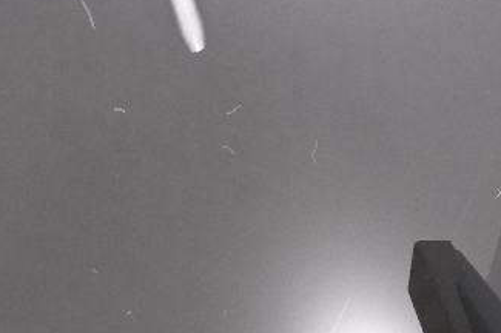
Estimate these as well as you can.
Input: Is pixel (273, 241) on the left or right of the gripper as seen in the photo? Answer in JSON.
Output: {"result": "right"}
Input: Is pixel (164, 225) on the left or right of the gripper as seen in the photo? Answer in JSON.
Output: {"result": "left"}
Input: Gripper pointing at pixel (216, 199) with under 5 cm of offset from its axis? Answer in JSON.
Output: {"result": false}
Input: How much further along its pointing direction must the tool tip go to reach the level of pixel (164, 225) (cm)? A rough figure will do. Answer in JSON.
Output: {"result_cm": 12}
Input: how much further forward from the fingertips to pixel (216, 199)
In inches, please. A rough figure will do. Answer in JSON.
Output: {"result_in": 5}
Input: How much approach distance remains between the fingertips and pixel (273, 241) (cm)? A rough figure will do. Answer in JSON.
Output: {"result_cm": 12}
